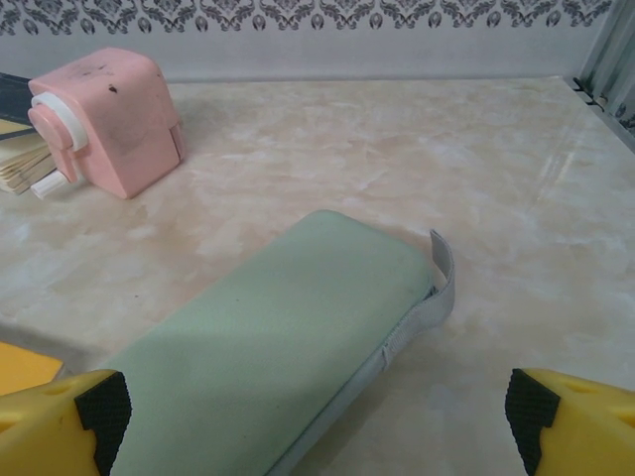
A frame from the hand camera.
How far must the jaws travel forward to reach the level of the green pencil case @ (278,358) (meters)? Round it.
0.05 meters
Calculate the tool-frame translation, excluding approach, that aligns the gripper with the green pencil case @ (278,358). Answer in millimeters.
left by 16 millimeters, down by 35 millimeters
